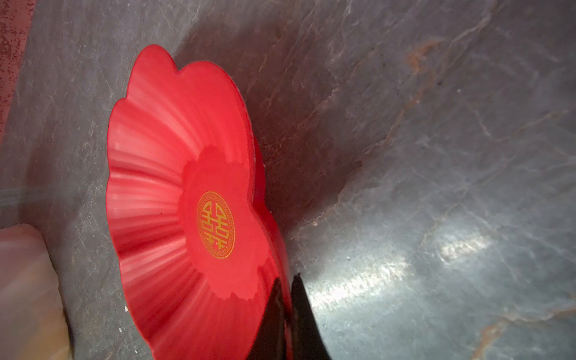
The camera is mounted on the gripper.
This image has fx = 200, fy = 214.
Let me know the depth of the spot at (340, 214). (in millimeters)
About 152 mm from the camera.
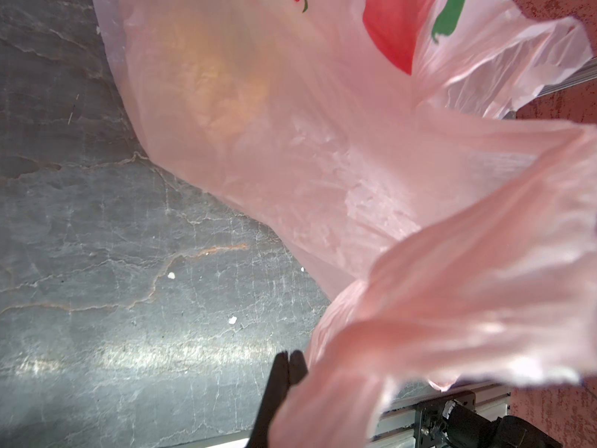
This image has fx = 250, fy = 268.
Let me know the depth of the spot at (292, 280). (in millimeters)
About 316 mm from the camera.
